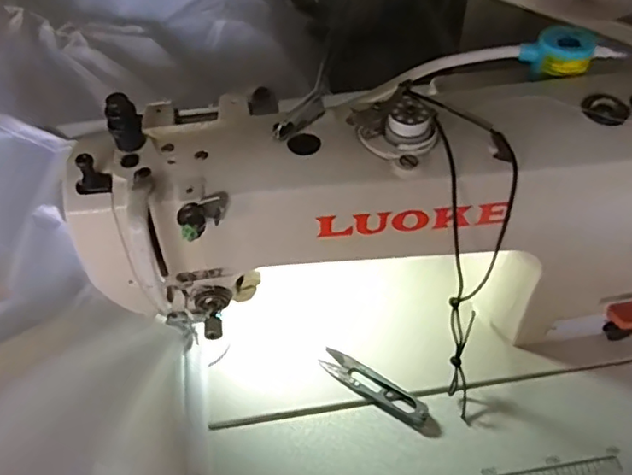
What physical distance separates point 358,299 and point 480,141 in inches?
9.13

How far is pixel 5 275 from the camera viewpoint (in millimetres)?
535

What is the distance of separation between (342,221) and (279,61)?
1.098 meters

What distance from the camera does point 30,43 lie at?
1.161 meters

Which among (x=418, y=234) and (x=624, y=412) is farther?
(x=624, y=412)

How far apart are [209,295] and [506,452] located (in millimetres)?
267

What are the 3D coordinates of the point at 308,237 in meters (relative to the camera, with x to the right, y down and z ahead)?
(-0.005, 0.000, 0.377)

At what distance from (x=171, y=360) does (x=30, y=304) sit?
130 mm

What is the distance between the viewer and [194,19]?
1449 mm

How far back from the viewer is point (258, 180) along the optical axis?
1.170 ft

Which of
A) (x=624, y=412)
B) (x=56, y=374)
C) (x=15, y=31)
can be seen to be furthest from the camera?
(x=15, y=31)

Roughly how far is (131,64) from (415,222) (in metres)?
1.065

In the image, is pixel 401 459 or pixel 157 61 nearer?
pixel 401 459

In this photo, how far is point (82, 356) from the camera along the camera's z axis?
1.492 feet

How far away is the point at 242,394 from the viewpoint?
0.535 meters

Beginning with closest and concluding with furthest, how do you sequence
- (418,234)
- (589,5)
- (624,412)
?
(418,234) < (624,412) < (589,5)

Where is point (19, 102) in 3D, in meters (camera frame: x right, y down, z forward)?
(-0.502, -0.228, 0.991)

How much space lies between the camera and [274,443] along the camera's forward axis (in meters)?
0.472

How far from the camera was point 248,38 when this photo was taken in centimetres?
139.1

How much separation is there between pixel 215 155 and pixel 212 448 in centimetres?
24.2

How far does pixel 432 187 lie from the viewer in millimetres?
362

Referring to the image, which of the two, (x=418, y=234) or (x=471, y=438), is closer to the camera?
(x=418, y=234)

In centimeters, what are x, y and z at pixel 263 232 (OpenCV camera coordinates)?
(-3.4, -0.3, 37.3)
